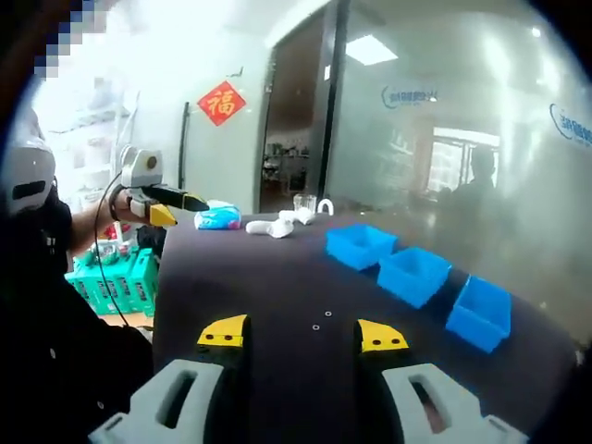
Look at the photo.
Depth-wise, point (173,230) exceeds point (437,300) by 0.176 meters.
Depth-wise, point (384,188) exceeds point (339,300) by 0.370 meters.
Depth-wise, point (203,148) exceeds point (429,92) by 0.971 meters.
The vector from point (371,301) to point (384,188) has a length of 0.493 meters.
Straight-line distance, point (339,300) to point (437,300): 0.210 meters.
Measured from the camera, point (371,301) is 0.316 meters away.
Point (173,230) and point (203,148) are 1.243 meters apart.
